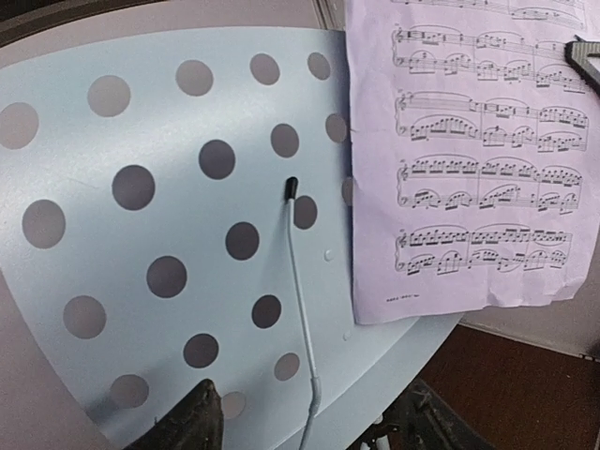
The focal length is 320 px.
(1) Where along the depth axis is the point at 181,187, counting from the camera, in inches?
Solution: ~5.3 in
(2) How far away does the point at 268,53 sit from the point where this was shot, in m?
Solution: ~0.158 m
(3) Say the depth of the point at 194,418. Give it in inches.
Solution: ~2.8 in
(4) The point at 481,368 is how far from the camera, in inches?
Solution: ~25.2 in
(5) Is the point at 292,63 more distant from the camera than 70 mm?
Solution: yes
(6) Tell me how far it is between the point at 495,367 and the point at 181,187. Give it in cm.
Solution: ~79.0 cm
